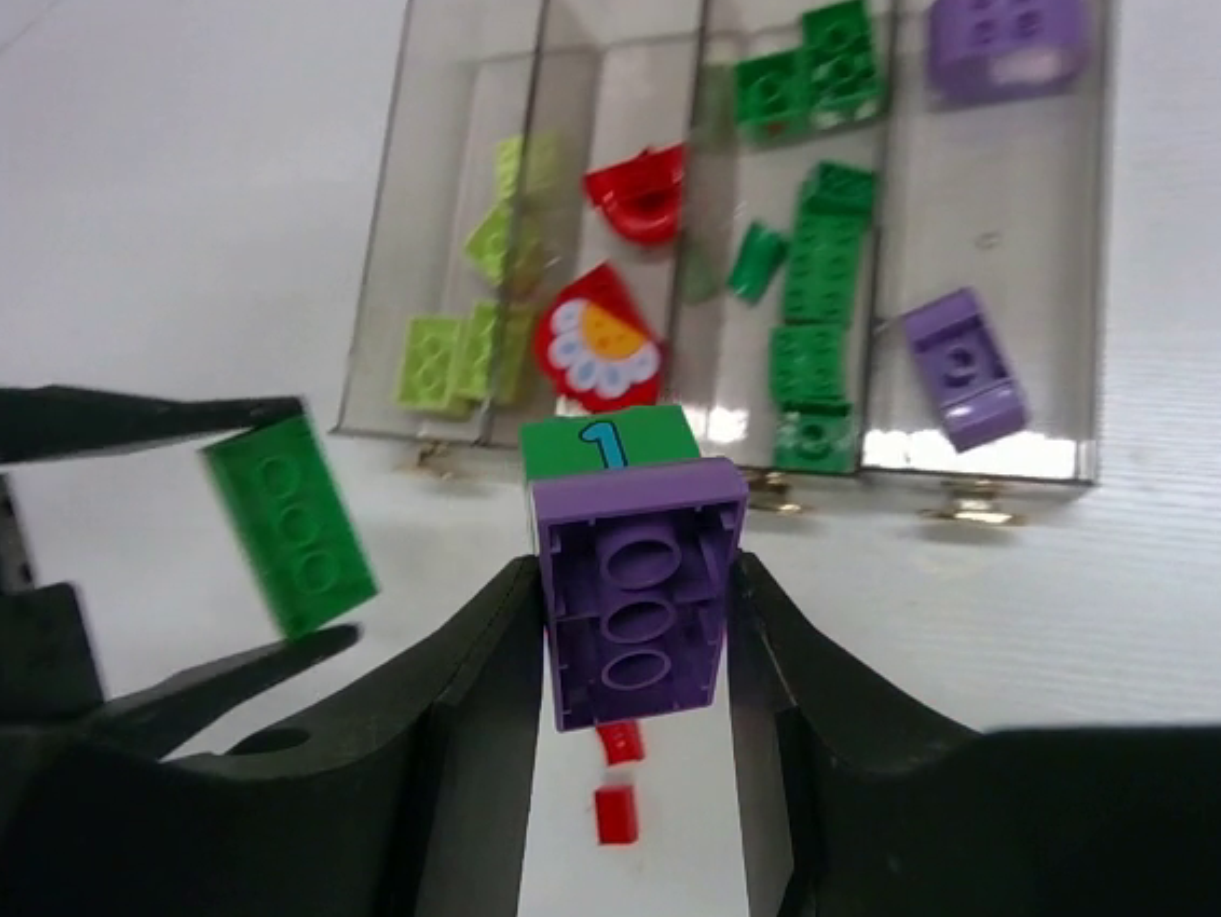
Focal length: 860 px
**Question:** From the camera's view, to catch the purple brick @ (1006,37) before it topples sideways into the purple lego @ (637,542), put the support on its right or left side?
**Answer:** left

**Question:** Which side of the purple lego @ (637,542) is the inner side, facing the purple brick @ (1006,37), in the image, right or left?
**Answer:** right

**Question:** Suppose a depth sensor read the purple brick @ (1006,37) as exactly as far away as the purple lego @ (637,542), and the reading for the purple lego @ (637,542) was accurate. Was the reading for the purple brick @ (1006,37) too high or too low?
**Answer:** too low

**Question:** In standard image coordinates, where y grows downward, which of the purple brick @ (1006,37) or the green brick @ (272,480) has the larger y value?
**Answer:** the green brick

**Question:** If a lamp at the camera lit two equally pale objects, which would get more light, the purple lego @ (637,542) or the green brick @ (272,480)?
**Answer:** the purple lego

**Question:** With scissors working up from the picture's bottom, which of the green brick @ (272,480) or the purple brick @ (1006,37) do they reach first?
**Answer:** the green brick

